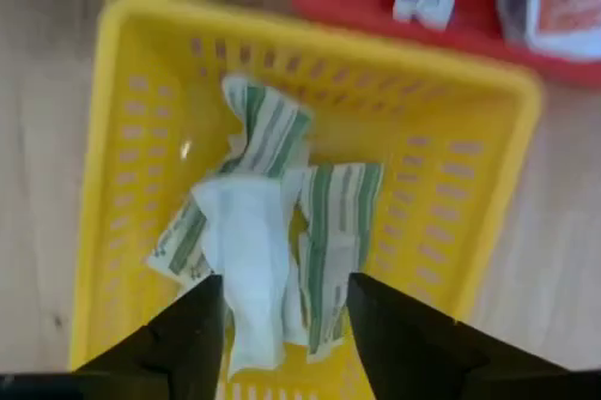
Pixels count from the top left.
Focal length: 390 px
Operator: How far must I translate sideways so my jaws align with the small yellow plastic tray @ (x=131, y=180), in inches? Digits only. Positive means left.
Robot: 1.8
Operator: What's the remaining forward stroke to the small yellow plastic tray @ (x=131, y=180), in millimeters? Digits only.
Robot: 18
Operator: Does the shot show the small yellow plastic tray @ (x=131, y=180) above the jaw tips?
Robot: yes
